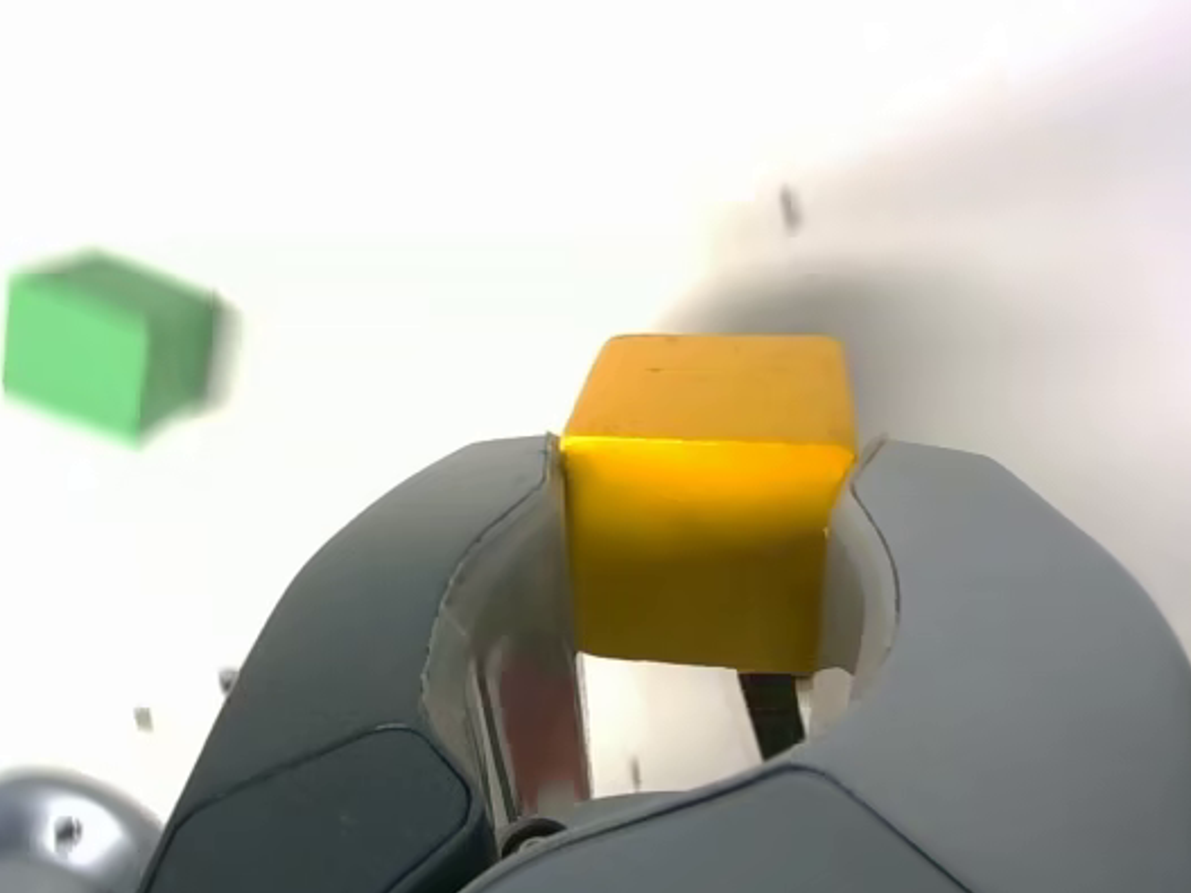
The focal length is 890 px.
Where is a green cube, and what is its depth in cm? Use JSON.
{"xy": [109, 340], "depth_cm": 23.7}
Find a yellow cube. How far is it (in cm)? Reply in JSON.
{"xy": [713, 588], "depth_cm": 11.9}
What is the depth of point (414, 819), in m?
0.068
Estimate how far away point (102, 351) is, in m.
0.239
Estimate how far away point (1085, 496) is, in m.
0.268
